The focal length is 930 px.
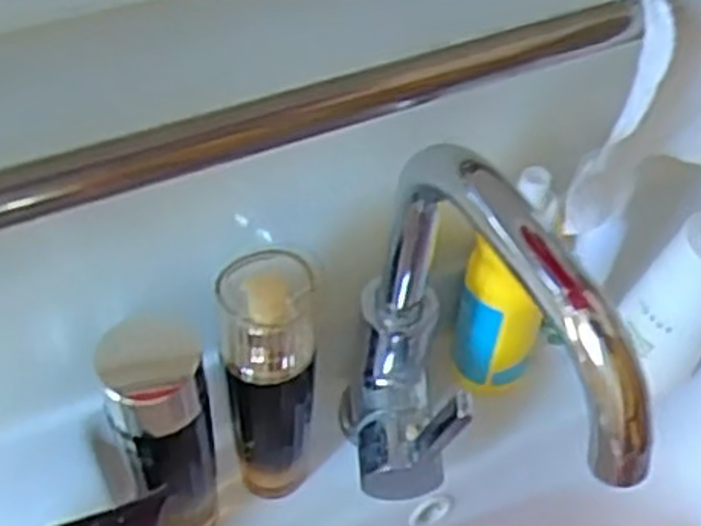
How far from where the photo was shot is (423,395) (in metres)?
0.49

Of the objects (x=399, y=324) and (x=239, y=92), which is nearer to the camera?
(x=239, y=92)

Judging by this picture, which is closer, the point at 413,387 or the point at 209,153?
the point at 209,153

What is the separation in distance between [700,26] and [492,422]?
0.26 m

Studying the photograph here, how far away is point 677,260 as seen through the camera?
20.52 inches

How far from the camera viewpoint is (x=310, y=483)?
1.762 ft

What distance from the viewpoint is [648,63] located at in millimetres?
391

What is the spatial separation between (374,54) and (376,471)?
20.8cm

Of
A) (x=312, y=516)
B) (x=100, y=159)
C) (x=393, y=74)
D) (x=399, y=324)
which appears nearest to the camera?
(x=100, y=159)

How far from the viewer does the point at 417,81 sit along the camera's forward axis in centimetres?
34.8

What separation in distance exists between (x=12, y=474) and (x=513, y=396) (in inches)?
11.25

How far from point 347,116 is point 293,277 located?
0.12 m

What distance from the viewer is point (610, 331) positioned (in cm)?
34.1

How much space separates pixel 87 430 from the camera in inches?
19.44

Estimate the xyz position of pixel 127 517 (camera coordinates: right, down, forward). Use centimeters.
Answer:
(-10.1, 11.5, 42.8)

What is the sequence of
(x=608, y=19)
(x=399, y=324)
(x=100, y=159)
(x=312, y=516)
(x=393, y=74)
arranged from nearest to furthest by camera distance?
1. (x=100, y=159)
2. (x=393, y=74)
3. (x=608, y=19)
4. (x=399, y=324)
5. (x=312, y=516)

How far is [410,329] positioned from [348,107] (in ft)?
0.55

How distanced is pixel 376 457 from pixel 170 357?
0.418ft

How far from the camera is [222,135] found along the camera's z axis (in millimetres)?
320

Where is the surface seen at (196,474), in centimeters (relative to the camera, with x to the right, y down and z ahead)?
(-8.0, 11.0, 49.0)

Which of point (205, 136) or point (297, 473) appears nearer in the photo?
point (205, 136)

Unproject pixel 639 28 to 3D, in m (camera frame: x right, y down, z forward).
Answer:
(0.121, -0.099, 0.387)

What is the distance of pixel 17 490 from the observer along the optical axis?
0.48 meters
